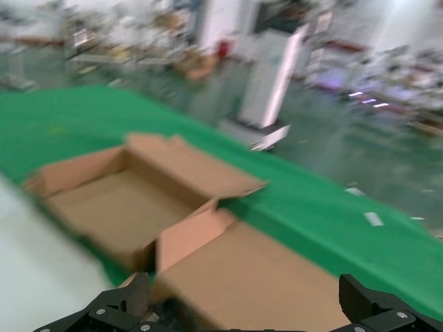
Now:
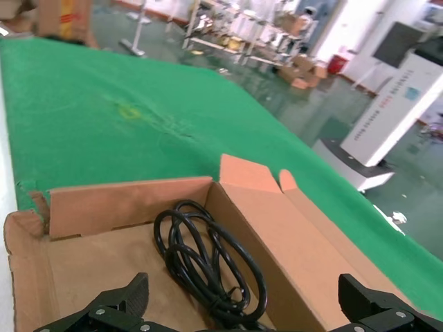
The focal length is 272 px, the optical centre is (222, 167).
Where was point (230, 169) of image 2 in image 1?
[134, 140]
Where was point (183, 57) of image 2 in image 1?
[74, 77]
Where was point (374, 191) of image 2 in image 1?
[282, 146]
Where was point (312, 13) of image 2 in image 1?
[183, 8]
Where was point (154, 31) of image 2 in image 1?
[31, 59]
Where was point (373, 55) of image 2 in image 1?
[252, 32]
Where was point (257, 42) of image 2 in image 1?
[145, 44]
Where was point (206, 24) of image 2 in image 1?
[88, 39]
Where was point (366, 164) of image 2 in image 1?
[261, 125]
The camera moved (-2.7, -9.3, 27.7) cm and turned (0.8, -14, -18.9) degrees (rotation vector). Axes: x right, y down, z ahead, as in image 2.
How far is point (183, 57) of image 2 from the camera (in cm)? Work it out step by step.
Same point in image 1: (74, 77)
Lens distortion: small
With the camera's turn undone = (74, 77) rotated by (-0.8, 14, 18.9) degrees = (183, 59)
Disparity in y = 59 − 57 = 2 px, too small to triangulate
Depth by eye ≈ 354.6 cm
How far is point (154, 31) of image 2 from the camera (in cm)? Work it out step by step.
Same point in image 1: (31, 59)
Lens distortion: small
With the camera's turn undone = (31, 59) rotated by (-0.8, 14, 18.9) degrees = (154, 35)
Disparity in y = 35 − 31 = 4 px, too small to triangulate
Depth by eye ≈ 392.0 cm
